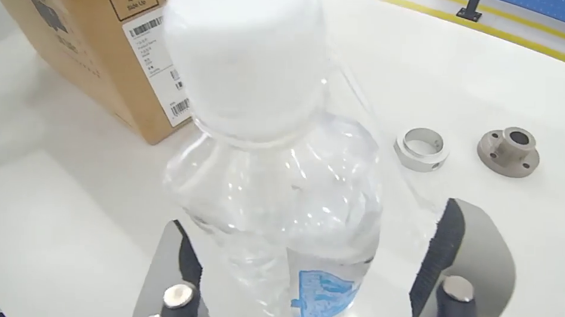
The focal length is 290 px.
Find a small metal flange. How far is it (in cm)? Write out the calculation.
Pixel: (509, 151)
Endpoints: (481, 159), (535, 148)
Size in pixels = √((535 − 481)² + (159 − 148)²) = 55 px
Physical size ≈ 4.6 cm
Depth = focal length × physical size / size in pixels = 290 × 4.6 / 55 = 24.3 cm
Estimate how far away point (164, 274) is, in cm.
8.9
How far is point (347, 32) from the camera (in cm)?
40.0
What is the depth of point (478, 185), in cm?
25.6
